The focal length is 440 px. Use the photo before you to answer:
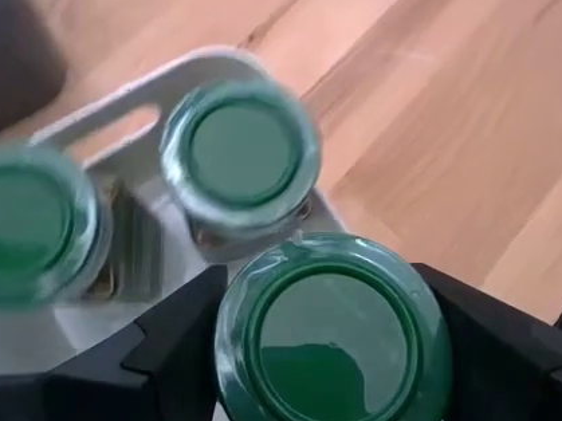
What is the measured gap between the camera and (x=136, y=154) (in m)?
0.193

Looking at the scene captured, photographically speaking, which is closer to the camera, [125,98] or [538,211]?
[125,98]

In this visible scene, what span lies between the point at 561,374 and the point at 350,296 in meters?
0.034

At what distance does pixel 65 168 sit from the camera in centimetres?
11.6

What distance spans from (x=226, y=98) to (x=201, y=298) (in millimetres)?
60

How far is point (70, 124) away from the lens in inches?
5.93

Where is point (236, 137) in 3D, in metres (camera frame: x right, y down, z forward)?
(-0.012, -0.020, 0.117)

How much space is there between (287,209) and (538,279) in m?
0.195

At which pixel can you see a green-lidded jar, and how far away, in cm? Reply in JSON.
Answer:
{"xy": [330, 338], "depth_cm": 7.8}

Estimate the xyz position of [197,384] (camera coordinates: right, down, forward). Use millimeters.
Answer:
(-15, 30, 75)

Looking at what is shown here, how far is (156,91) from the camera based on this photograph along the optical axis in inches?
6.28

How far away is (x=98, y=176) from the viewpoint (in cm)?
19.1

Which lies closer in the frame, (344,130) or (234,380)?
(234,380)

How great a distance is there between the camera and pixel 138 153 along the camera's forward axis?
193 millimetres

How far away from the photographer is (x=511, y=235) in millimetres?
246

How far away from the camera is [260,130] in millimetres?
118

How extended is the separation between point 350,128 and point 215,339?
0.184 meters
